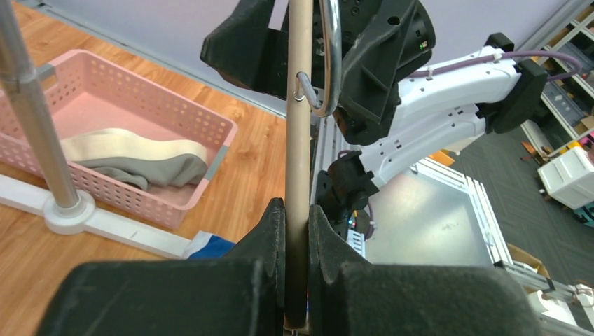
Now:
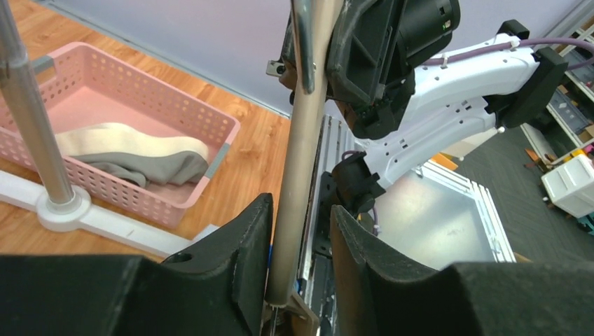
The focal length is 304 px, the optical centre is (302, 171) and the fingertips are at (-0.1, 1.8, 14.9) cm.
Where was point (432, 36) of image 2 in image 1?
[411, 54]
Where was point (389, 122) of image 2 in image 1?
[377, 130]
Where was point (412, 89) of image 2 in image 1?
[397, 100]
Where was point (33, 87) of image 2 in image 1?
[42, 101]
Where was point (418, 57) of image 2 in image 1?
[400, 73]
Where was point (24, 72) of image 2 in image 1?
[32, 87]
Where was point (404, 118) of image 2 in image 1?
[393, 126]
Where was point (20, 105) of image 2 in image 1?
[29, 116]
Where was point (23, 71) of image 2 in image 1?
[32, 86]
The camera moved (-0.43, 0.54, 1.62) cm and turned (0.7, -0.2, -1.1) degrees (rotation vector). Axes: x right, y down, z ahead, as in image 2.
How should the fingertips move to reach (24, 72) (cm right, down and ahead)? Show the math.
Same point in image 1: (32, 87)
Lens distortion: small
Without the rotation = (32, 87) rotated by (-0.7, 0.2, 1.1) degrees = (36, 86)
Disparity in y = 86 - 72 = 14 px
Pixels from centre = 86 - 171 = -85 px
Depth = (focal length × move down - pixels from centre × move ahead) / disparity = (304 × 0.54 - (-85) × 1.62) / 14 = (164.16 - (-137.7)) / 14 = 301.86 / 14 = 21.6 cm
Right of the camera ≈ -20.1 cm
Down from the camera ≈ -7.1 cm
From the fingertips = (right, down, depth) - fingertips = (-20.1, -7.1, 21.6) - (-0.1, 1.8, 14.9) = (-20.0, -8.9, 6.7) cm
Is that point where the fingertips would close? no
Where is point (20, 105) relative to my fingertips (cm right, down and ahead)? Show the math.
Same point in image 1: (29, 116)
Lens distortion: small
Without the rotation = (29, 116) rotated by (-0.7, 0.2, 1.1) degrees = (33, 115)
Disparity in x = 33 - 20 = 13 px
Pixels from centre = 33 - 302 = -269 px
Depth = (focal length × move right - pixels from centre × move ahead) / disparity = (304 × (-0.43) - (-269) × 1.62) / 13 = (-130.72 - (-435.78)) / 13 = 305.06 / 13 = 23.5 cm
Right of the camera ≈ -22.1 cm
Down from the camera ≈ -5.2 cm
From the fingertips = (right, down, depth) - fingertips = (-22.1, -5.2, 23.5) - (-0.1, 1.8, 14.9) = (-22.0, -7.0, 8.6) cm
Is that point where the fingertips would close? no
